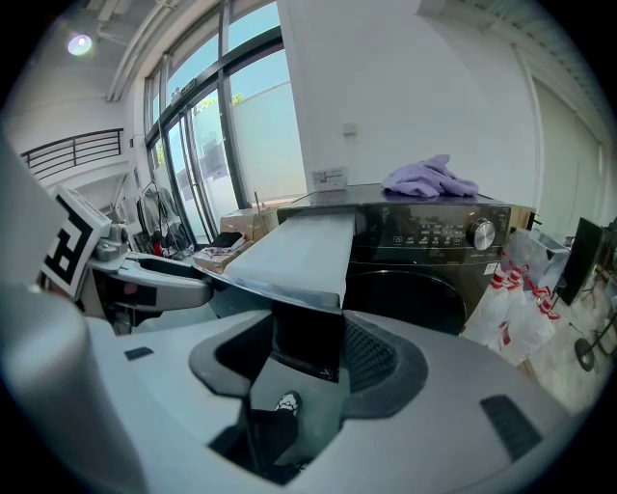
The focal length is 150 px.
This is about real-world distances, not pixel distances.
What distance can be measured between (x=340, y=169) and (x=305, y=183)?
0.902 metres

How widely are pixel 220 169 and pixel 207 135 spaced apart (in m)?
0.539

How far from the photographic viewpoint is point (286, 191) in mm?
1446

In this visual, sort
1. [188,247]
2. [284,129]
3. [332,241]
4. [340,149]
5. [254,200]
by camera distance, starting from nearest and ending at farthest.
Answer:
[332,241] < [340,149] < [284,129] < [254,200] < [188,247]

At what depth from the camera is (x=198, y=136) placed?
1494mm

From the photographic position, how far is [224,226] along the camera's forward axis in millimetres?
1332

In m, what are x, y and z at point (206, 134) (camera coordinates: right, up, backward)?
(-1.358, 1.435, -1.448)

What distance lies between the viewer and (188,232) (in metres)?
2.309

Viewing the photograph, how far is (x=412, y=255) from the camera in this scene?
265mm

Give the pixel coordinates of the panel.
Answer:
(308, 343)

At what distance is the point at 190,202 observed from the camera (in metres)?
2.021

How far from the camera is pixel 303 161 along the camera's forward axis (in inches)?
39.63

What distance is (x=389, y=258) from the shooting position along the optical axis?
0.938 ft

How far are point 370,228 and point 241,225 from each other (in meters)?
1.223

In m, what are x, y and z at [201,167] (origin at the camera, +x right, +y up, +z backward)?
(-1.522, 1.064, -1.680)

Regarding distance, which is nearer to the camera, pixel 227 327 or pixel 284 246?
pixel 227 327

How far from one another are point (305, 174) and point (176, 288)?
3.625 ft

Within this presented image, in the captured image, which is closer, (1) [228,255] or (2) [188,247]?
(1) [228,255]
